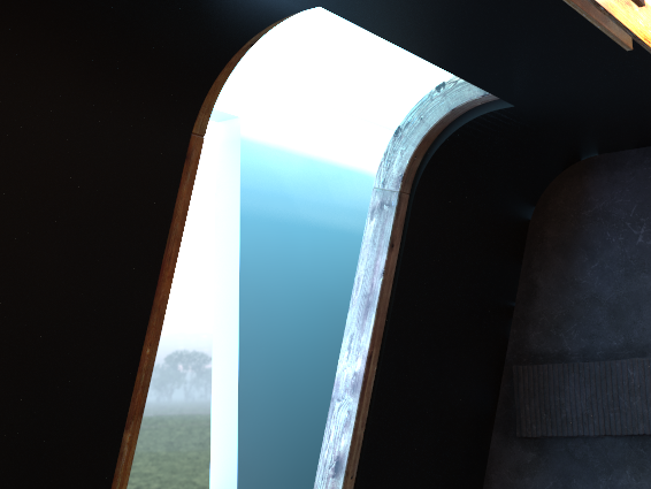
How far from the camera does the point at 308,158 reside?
6.86 m

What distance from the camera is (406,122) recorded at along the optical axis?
5.49 m

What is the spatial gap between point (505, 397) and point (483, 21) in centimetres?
343

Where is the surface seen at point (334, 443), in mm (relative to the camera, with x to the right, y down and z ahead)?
(55, 1037, 5545)

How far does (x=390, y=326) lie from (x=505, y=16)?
84.7 inches

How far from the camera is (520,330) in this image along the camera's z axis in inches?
266

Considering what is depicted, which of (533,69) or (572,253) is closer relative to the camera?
(533,69)

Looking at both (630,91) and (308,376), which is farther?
(308,376)

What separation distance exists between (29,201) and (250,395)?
284 cm

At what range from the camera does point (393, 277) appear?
18.2 feet

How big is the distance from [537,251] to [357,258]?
50.8 inches

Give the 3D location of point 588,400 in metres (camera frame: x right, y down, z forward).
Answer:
(1.66, 0.98, 6.42)

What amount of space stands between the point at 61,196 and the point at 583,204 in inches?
154

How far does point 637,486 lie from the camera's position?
621cm

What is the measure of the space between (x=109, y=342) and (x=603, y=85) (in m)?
2.62

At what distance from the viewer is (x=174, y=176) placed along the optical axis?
409cm

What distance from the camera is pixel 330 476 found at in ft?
18.2

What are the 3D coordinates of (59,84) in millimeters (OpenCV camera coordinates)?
(-924, -559, 3565)

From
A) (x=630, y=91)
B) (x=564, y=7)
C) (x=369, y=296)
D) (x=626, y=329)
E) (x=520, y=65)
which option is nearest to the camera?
(x=564, y=7)

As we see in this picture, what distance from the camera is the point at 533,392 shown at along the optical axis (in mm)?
6645

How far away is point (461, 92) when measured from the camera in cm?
530

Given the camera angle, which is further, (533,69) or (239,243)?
(239,243)

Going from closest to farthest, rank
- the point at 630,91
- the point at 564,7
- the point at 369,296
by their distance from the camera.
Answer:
the point at 564,7, the point at 630,91, the point at 369,296
